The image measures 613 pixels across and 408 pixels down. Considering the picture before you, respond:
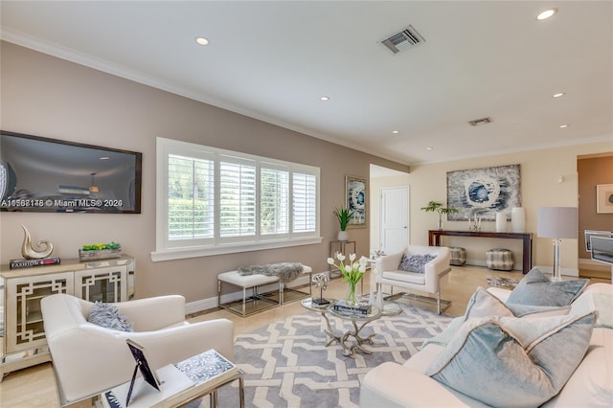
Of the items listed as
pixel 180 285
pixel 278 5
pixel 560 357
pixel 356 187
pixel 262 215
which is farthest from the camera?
pixel 356 187

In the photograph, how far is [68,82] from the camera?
2654mm

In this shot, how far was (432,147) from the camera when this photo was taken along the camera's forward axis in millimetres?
6195

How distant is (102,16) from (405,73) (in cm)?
274

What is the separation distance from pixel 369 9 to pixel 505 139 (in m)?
4.94

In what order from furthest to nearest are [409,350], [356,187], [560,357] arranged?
[356,187] > [409,350] > [560,357]

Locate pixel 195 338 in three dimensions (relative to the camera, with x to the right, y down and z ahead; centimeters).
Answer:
(-64, 78, 164)

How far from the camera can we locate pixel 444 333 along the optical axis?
1771 millimetres

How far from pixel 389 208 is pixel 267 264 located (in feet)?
18.1

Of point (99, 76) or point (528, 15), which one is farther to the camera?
point (99, 76)

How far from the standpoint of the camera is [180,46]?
2.55 m

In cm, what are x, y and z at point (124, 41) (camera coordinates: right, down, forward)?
(-161, -143, 249)

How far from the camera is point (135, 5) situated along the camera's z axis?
2.04 m

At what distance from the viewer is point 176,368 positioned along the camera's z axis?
4.55 feet

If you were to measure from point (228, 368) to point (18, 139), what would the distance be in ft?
8.71

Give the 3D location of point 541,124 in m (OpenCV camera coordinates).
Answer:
(3.88, -1.32, 4.67)

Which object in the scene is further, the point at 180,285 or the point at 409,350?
the point at 180,285

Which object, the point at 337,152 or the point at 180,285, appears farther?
the point at 337,152

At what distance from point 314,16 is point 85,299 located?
294cm

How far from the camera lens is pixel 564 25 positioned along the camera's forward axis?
2.22 m

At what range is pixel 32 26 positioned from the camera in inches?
90.1

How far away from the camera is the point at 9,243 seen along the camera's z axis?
2.37m

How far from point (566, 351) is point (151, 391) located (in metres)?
1.64
